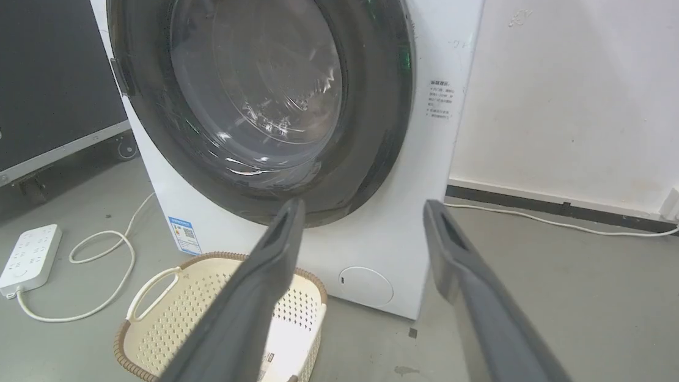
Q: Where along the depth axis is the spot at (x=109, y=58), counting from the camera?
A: 49.5cm
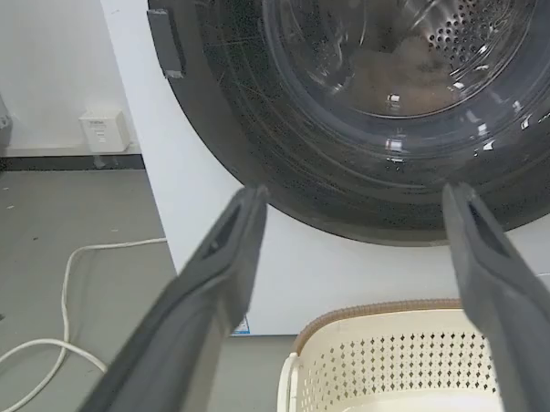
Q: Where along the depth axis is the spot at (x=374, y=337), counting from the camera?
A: 55.8cm
